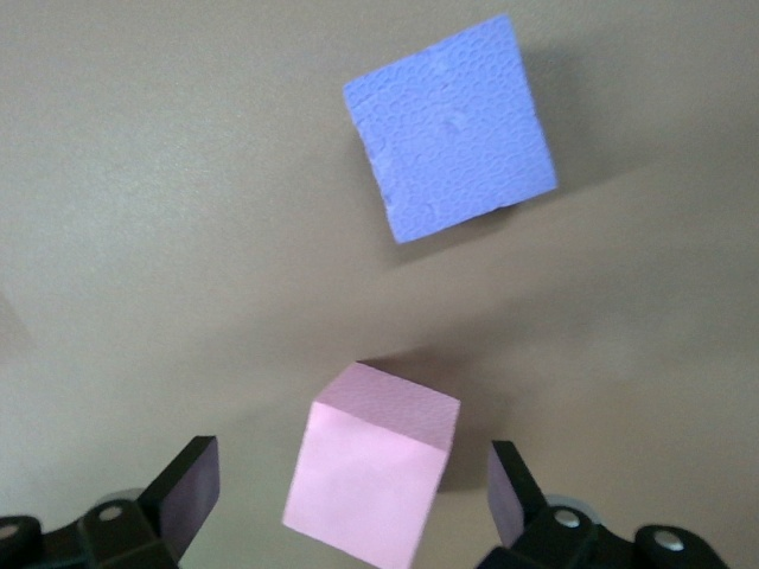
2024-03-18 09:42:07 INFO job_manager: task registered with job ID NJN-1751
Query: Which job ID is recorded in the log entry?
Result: The recorded job ID is NJN-1751.
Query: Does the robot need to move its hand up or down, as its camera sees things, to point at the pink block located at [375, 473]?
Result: Down
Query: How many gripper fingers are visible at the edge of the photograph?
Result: Two gripper fingers
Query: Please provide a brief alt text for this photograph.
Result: Foam blocks near a robotic gripper
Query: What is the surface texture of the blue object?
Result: Its surface has a bumpy, cell-like texture resembling foam.
